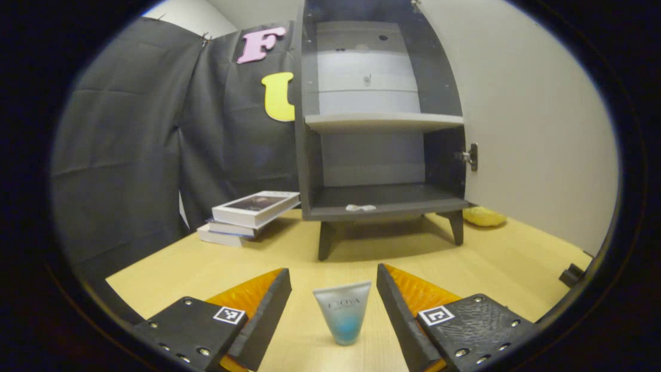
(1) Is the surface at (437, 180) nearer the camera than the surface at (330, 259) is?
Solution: No.
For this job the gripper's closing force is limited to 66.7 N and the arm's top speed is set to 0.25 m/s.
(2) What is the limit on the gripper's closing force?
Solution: The gripper's closing force is limited to 66.7 N.
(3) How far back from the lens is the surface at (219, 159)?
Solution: 34.6 inches.
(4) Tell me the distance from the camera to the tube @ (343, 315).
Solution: 5.9 inches.
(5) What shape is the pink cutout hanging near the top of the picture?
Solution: It is shaped like the letter F.
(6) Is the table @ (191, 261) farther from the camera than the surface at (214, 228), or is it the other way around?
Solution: The surface at (214, 228).
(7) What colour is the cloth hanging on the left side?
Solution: The hanging cloth is black.
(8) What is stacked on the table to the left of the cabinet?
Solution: A stack of books
